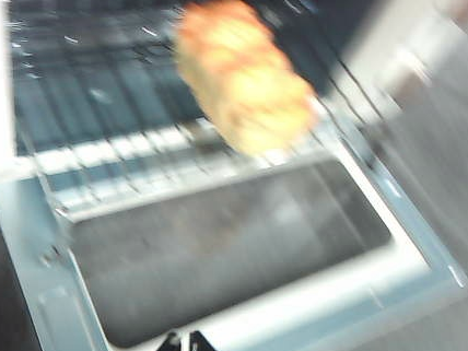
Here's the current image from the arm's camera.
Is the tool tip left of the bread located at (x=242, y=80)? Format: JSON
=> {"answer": true}
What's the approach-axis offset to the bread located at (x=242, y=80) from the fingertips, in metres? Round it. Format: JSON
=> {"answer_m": 0.19}
